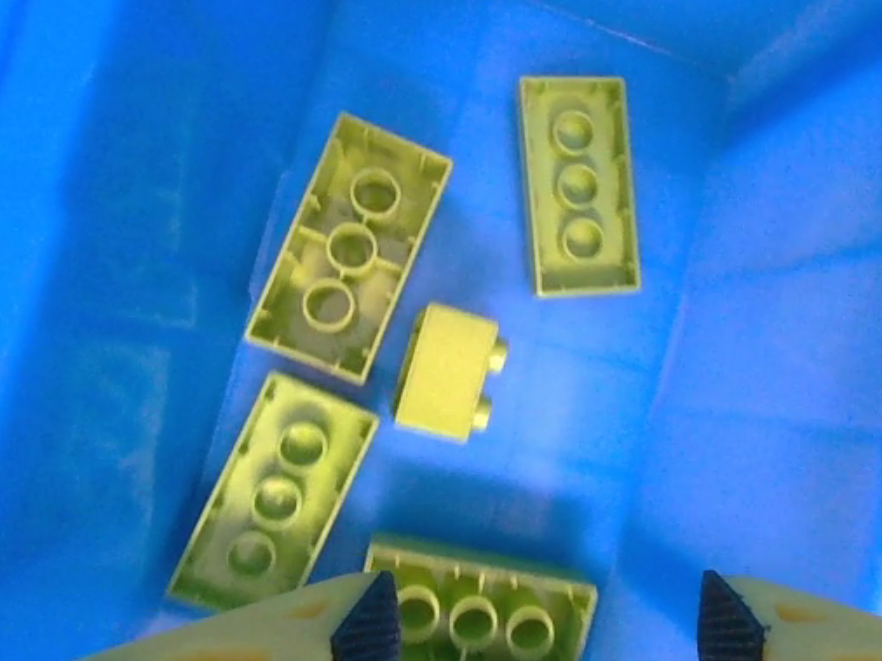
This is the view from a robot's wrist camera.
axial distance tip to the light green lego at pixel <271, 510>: 0.077 metres
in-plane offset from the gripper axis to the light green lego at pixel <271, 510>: 0.076 metres to the left / 0.047 metres down
